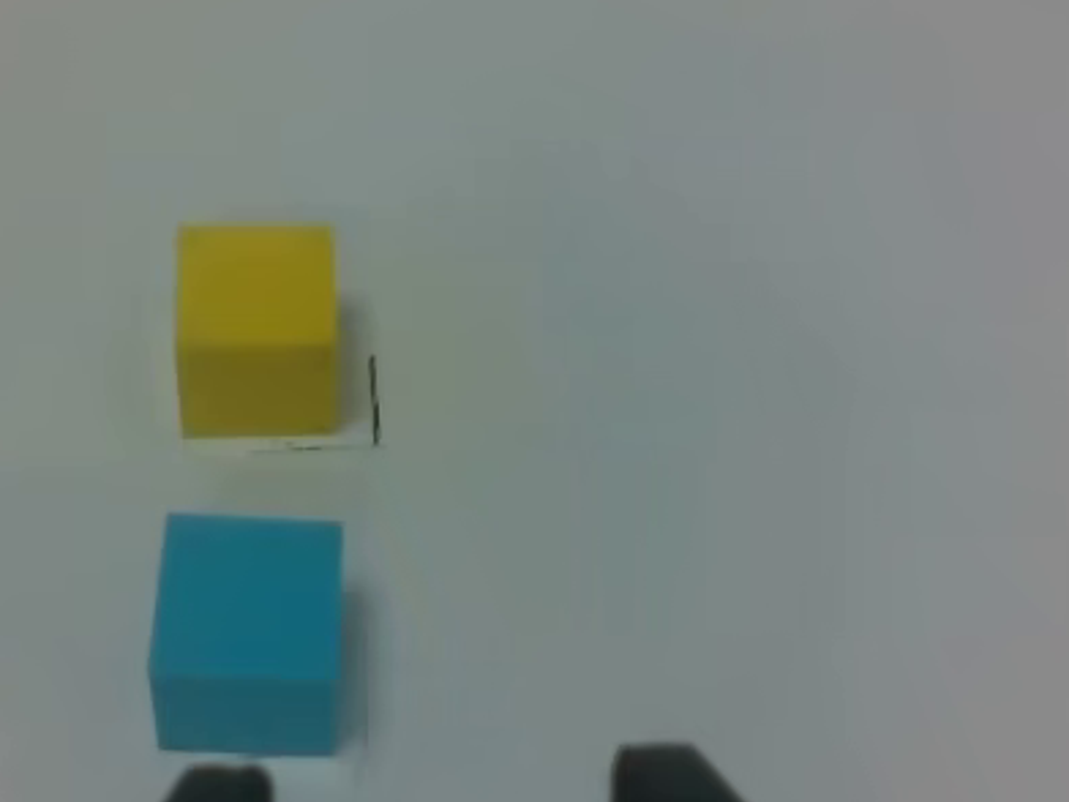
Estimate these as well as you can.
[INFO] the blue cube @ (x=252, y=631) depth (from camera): 36.4 cm
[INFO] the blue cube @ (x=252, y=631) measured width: 4.2 cm
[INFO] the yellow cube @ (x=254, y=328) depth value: 41.3 cm
